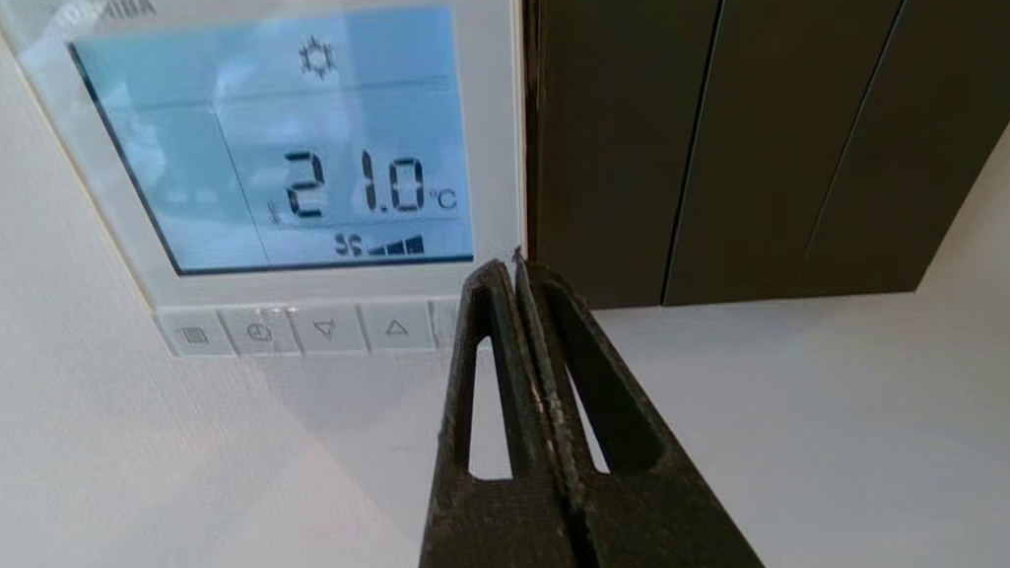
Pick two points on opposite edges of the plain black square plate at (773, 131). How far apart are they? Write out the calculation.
Physical size ≈ 8.5 cm
Edges: (528, 131), (1003, 131)
Size in pixels = 1003 − 528 = 475 px
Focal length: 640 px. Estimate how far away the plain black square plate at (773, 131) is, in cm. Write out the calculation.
Distance from the camera = focal length × physical size ÷ size in pixels = 640 × 8.5 ÷ 475 = 11.5 cm
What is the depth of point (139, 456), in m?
0.208
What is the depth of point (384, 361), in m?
0.175
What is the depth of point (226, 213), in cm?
12.6
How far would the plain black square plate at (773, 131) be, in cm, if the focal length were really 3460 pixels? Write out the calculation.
Distance from the camera = focal length × physical size ÷ size in pixels = 3460 × 8.5 ÷ 475 = 61.9 cm
